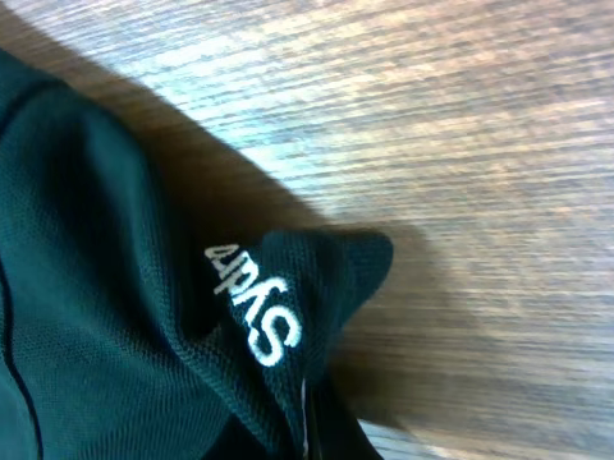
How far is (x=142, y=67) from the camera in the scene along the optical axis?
10.4 cm

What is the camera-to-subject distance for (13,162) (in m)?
0.106

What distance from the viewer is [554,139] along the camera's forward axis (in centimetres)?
7.5

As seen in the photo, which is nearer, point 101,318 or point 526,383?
point 526,383

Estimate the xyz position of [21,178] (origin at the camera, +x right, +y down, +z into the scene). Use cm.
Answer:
(-7.4, -1.3, 10.5)

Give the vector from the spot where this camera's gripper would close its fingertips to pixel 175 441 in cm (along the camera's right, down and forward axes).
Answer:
(-3.1, 1.9, 1.0)

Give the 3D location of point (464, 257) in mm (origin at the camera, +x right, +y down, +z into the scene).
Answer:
(31, 5, 83)

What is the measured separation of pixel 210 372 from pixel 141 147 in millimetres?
58

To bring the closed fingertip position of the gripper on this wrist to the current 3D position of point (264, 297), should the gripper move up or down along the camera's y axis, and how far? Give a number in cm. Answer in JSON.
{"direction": "up", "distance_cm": 2.1}

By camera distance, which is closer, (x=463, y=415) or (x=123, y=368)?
(x=463, y=415)

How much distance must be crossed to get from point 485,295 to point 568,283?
0.047ft

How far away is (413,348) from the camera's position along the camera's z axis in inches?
3.46

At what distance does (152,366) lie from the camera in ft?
0.334

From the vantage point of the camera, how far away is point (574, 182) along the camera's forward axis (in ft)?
0.245

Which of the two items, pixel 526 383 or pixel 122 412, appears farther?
pixel 122 412

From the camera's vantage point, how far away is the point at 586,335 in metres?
0.077

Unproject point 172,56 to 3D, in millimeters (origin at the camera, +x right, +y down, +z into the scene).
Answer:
(-33, -43, 101)

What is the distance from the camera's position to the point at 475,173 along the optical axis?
0.263 feet

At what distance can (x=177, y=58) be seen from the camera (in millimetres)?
100

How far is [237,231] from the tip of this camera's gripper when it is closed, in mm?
38

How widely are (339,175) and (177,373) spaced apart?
0.062 metres

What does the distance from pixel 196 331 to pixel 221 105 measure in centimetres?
5.2

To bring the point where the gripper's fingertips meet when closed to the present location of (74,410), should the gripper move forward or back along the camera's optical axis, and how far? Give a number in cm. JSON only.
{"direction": "forward", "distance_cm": 1.9}

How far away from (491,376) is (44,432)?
0.124 meters

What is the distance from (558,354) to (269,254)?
0.059 meters
